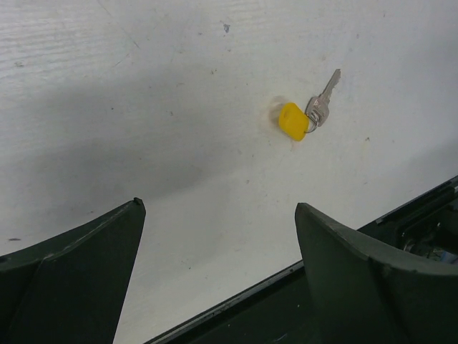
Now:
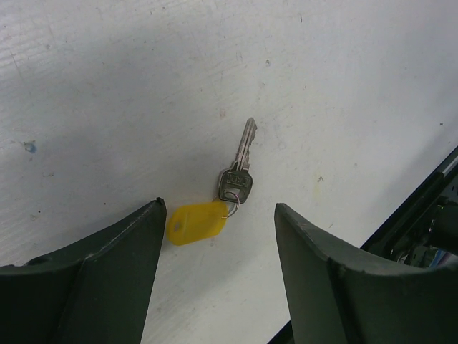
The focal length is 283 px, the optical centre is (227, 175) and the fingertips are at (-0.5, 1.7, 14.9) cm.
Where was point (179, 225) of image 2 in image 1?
[287, 114]
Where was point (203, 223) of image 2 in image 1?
[296, 124]
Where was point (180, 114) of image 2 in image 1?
[302, 46]
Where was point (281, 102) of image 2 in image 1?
[358, 67]
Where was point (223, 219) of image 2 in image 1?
[304, 133]
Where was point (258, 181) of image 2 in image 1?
[330, 117]
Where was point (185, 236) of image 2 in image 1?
[287, 125]
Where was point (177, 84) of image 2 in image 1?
[306, 26]
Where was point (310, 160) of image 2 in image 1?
[365, 120]
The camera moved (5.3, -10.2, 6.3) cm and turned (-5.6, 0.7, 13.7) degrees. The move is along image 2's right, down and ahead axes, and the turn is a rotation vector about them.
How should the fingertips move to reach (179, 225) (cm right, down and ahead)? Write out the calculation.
Same point in image 1: (287, 114)
Lens distortion: small
Corrected for the turn = (287, 114) rotated by (5.6, -0.7, -13.7) degrees = (265, 72)
Shift in y = 72 - 225 = -153 px
Pixels from centre = 72 - 175 = -103 px
Depth = (focal length × move down - pixels from centre × move ahead) / shift = (283 × (-10.2) - (-103) × 6.3) / (-153) = (-2886.6 - (-648.9)) / (-153) = -2237.7 / (-153) = 14.6 cm
Right of the camera = (x - centre x) × depth / focal length = (179 - 227) × 14.6 / 283 = -2.5 cm
Down from the camera = (y - centre y) × depth / focal length = (225 - 175) × 14.6 / 283 = 2.6 cm
Offset = (right, down, depth) - fingertips = (-2.5, 2.6, 14.6) - (-0.5, 1.7, 14.9) = (-2.0, 0.9, -0.3) cm
Is that point where the fingertips would close? yes
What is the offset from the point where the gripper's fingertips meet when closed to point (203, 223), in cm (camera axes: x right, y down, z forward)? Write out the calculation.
Same point in image 1: (296, 124)
Lens distortion: small
Corrected for the turn = (296, 124) rotated by (5.6, -0.7, -13.7) degrees = (276, 80)
Shift in y = 80 - 223 = -143 px
Pixels from centre = 80 - 175 = -95 px
Depth = (focal length × move down - pixels from centre × move ahead) / shift = (283 × (-10.2) - (-95) × 6.3) / (-143) = (-2886.6 - (-598.5)) / (-143) = -2288.1 / (-143) = 16.0 cm
Right of the camera = (x - centre x) × depth / focal length = (203 - 227) × 16.0 / 283 = -1.4 cm
Down from the camera = (y - centre y) × depth / focal length = (223 - 175) × 16.0 / 283 = 2.7 cm
Offset = (right, down, depth) - fingertips = (-1.4, 2.7, 16.0) - (-0.5, 1.7, 14.9) = (-0.9, 1.0, 1.1) cm
Is that point where the fingertips would close? maybe
